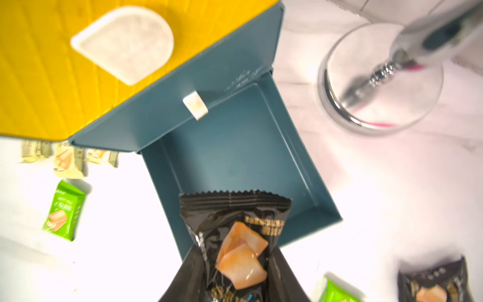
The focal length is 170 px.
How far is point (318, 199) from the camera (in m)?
0.239
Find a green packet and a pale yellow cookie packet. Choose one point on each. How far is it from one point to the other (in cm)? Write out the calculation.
Green packet: at (63, 217), depth ≈ 26.8 cm
Pale yellow cookie packet: at (69, 154), depth ≈ 27.1 cm
Difference in the image plane ≈ 9.3 cm
Depth difference = 27.1 − 26.8 = 0.3 cm
Straight-line distance = √(difference in the image plane² + depth difference²) = √(9.3² + 0.3²) = 9.3 cm
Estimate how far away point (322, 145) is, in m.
0.249
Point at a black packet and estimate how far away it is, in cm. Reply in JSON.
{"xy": [235, 223], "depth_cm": 7.2}
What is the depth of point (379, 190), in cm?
23.5
